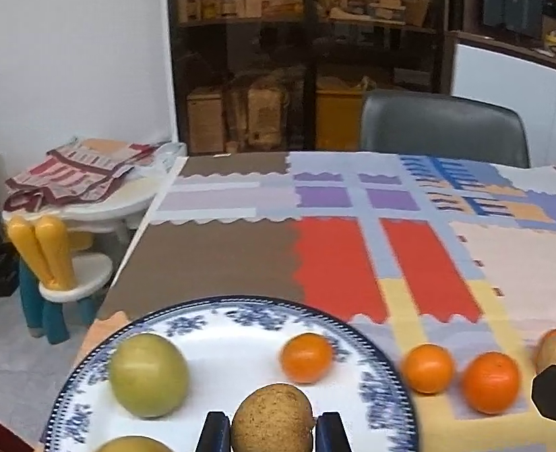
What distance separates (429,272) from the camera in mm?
365

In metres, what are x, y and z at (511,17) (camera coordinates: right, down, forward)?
(0.881, -0.866, 1.285)

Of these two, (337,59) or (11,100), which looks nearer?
(337,59)

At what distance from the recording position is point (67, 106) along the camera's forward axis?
4.920 ft

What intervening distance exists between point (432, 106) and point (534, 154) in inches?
28.32

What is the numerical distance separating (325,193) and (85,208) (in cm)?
84.8

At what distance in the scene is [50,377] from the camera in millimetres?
1144

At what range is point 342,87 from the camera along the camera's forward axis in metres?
1.296

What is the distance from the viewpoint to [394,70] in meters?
1.334

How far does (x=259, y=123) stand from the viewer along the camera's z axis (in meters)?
1.375

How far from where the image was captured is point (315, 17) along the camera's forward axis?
1.137m

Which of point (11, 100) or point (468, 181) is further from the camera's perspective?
point (11, 100)

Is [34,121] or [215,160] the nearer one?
[215,160]

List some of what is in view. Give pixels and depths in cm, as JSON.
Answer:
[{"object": "blue-rimmed plate", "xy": [385, 394], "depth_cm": 22.6}, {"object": "green fruit", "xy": [147, 375], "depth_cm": 20.7}, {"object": "small orange", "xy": [306, 358], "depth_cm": 23.6}, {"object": "speckled brown fruit", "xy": [272, 429], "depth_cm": 10.1}]

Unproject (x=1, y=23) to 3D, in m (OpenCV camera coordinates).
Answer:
(-1.106, -0.921, 1.298)

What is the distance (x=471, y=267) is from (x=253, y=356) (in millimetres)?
240

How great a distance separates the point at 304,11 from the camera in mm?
1130

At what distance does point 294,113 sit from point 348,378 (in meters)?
1.222
